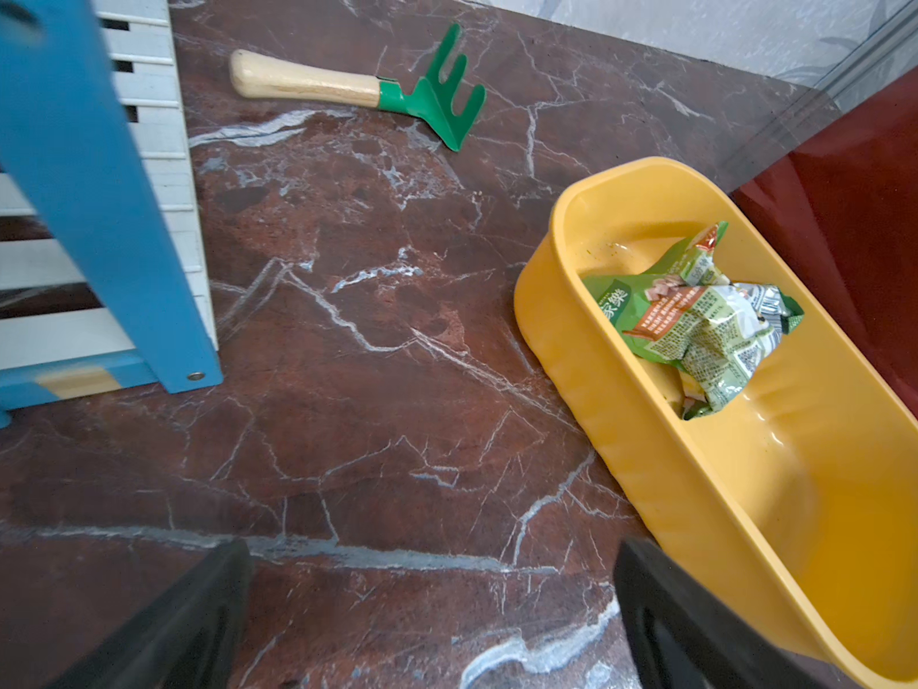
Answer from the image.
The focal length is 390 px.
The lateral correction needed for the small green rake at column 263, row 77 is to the left.
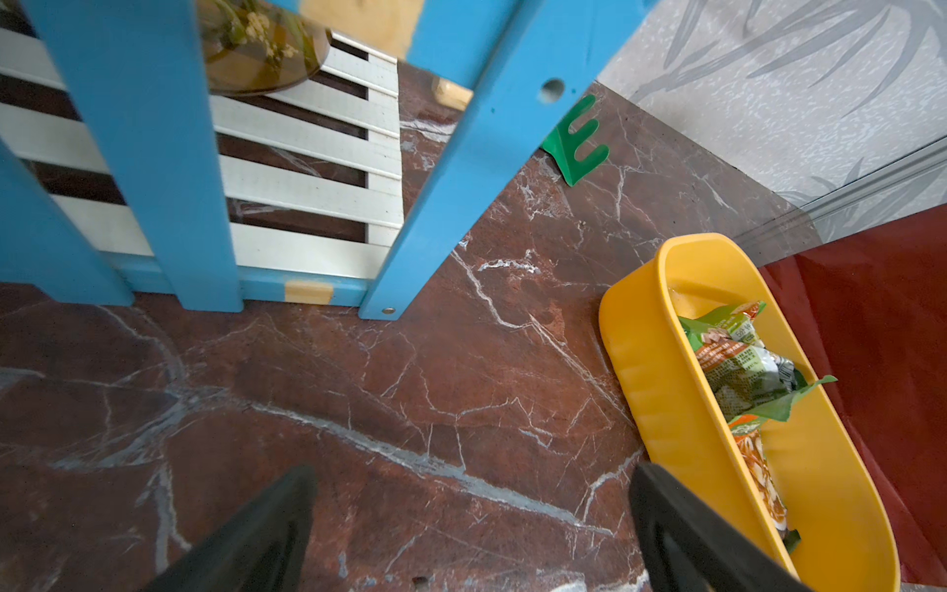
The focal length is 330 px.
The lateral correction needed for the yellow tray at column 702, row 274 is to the right.
